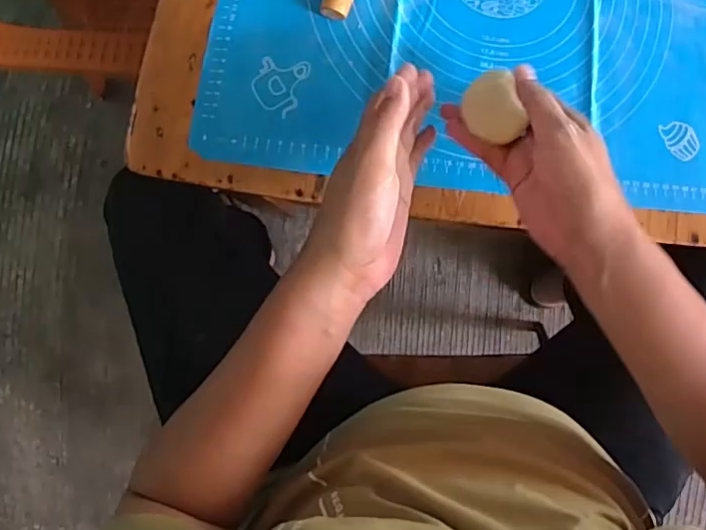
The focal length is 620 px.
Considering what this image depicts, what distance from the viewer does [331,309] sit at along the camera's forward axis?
0.377 meters

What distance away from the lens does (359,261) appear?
36.0 cm

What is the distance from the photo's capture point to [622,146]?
0.483 m

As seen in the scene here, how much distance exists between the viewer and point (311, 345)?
38.3 centimetres

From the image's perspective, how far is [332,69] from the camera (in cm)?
48.6

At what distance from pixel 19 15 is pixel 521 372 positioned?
120.5cm

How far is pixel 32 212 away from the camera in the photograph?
1.103 m

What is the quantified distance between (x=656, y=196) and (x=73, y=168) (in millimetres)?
1029

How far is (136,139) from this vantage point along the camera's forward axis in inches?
19.48

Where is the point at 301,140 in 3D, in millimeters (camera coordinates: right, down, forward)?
(-42, -100, 490)

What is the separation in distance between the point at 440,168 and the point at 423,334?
644 mm

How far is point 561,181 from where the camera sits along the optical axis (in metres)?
0.361

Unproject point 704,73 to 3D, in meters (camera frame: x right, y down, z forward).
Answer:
(0.323, -0.166, 0.478)

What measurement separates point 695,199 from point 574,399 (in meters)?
0.228

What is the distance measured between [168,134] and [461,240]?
68.2cm

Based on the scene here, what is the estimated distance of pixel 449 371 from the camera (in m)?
0.651

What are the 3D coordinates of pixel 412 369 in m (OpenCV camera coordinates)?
(0.061, 0.113, 0.650)

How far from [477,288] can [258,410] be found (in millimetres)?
749
